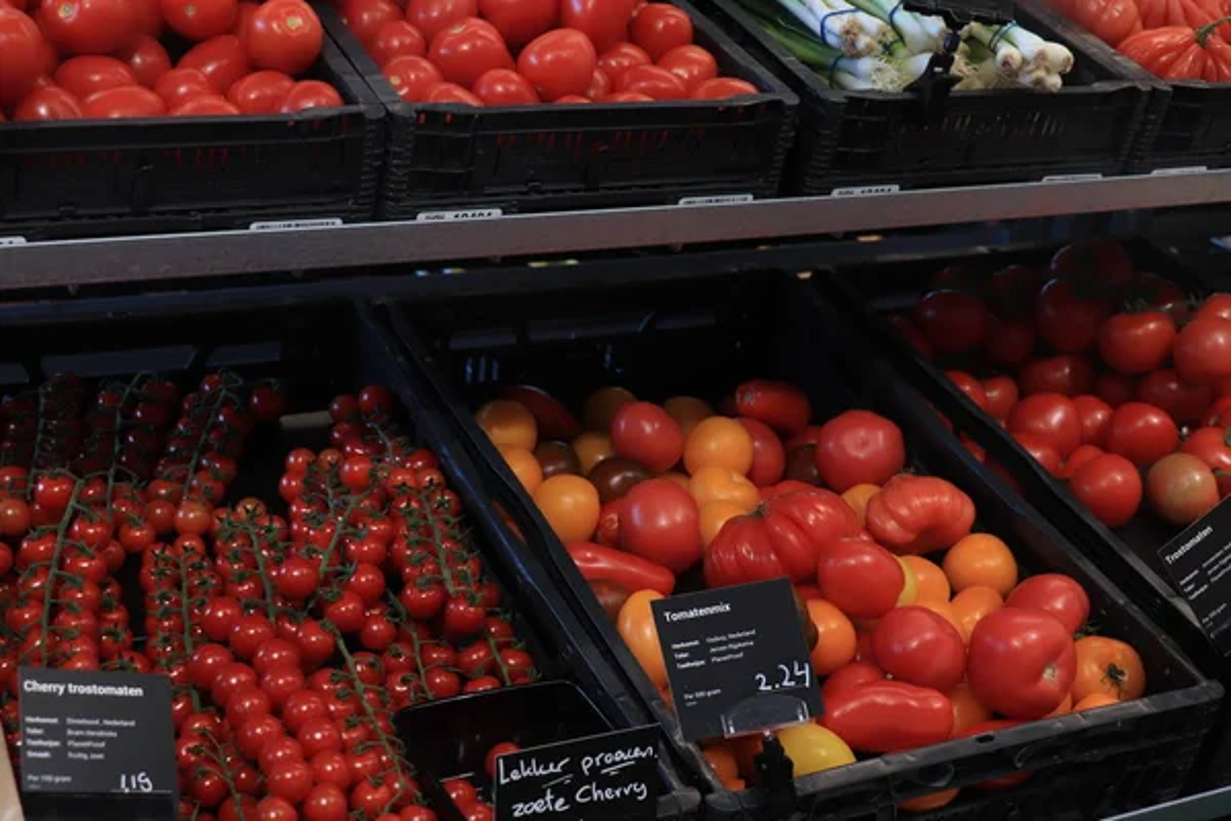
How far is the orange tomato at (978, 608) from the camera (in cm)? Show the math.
Endpoints: (1000, 594), (962, 637)
Physical size ≈ 8.7 cm
Apparent size = √((1000 - 962)² + (637 - 594)²) = 57 px
Focal length ≈ 1510 px
Depth = focal length × physical size / apparent size = 1510 × 8.7 / 57 = 230.5 cm
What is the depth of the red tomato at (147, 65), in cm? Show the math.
Endpoints: (132, 44), (162, 75)
Physical size ≈ 5.8 cm
Apparent size = √((162 - 132)² + (75 - 44)²) = 43 px
Depth = focal length × physical size / apparent size = 1510 × 5.8 / 43 = 203.7 cm
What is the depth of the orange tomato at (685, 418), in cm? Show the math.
Endpoints: (664, 401), (688, 433)
Physical size ≈ 7.2 cm
Apparent size = √((688 - 664)² + (433 - 401)²) = 40 px
Depth = focal length × physical size / apparent size = 1510 × 7.2 / 40 = 271.8 cm
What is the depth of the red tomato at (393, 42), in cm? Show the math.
Endpoints: (367, 49), (423, 37)
Physical size ≈ 8.4 cm
Apparent size = √((423 - 367)² + (49 - 37)²) = 57 px
Depth = focal length × physical size / apparent size = 1510 × 8.4 / 57 = 222.5 cm
